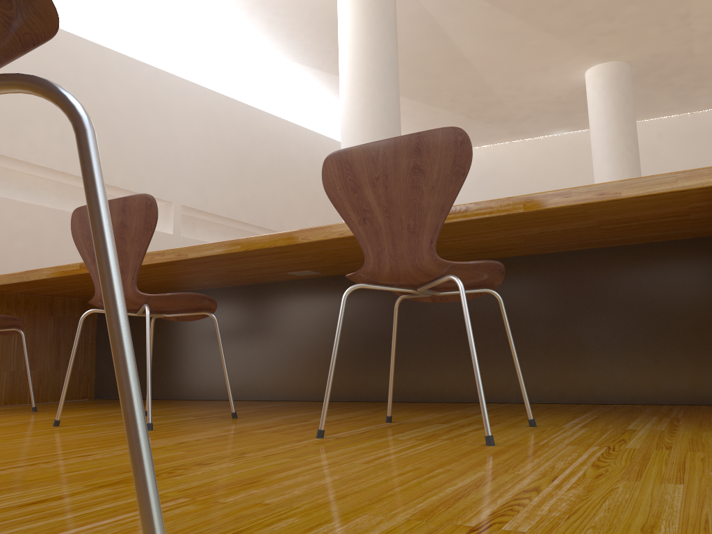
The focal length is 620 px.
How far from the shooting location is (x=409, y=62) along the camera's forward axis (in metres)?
6.05

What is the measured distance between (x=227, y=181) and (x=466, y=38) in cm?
254

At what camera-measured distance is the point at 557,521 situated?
0.66 meters

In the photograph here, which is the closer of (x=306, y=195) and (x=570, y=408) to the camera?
(x=570, y=408)

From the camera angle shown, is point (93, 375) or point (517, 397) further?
point (93, 375)

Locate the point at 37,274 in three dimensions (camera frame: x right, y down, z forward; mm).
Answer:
(-1385, 35, 2679)

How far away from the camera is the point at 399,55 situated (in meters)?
5.90

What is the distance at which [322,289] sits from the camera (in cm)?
281

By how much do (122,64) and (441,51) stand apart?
9.48 ft

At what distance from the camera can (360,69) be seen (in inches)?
166

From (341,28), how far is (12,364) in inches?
119

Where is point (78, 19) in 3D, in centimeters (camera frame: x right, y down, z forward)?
(-201, -179, 447)

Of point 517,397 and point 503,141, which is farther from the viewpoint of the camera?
point 503,141

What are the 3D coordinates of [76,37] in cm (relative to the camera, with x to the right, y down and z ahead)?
(-195, -160, 429)

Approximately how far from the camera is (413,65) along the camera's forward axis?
20.0 feet

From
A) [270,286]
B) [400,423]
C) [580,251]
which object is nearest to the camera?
[400,423]

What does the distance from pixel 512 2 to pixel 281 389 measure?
12.7 ft

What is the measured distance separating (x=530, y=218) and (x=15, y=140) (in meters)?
3.40

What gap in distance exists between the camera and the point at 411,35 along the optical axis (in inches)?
219

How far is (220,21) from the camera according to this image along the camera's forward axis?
5257 mm

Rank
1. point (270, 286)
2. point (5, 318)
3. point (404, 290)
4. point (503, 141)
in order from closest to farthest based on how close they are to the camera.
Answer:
point (404, 290), point (5, 318), point (270, 286), point (503, 141)

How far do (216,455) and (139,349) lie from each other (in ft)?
7.60

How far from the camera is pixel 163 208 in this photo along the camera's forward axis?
500 cm
